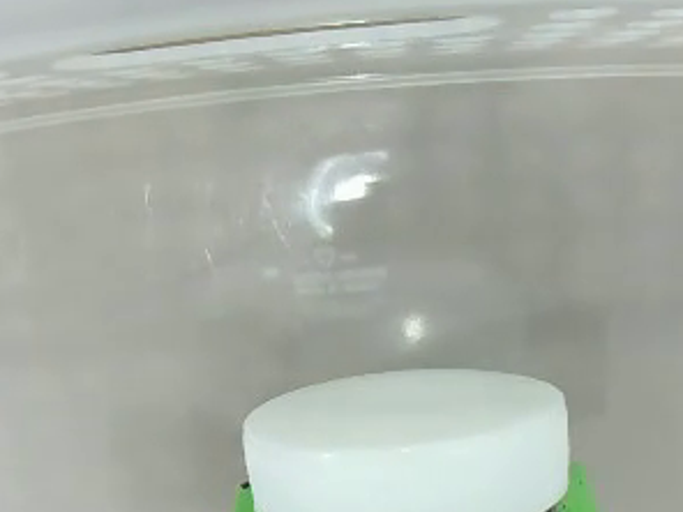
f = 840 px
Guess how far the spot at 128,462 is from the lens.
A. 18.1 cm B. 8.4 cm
A
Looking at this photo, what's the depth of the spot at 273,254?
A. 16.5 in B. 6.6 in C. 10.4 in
B
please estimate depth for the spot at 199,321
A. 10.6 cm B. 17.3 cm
B
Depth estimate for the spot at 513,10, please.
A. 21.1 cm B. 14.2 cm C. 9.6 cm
C
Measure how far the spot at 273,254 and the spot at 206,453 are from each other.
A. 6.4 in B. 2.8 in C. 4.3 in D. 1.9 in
D
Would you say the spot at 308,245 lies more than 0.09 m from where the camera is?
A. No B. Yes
B
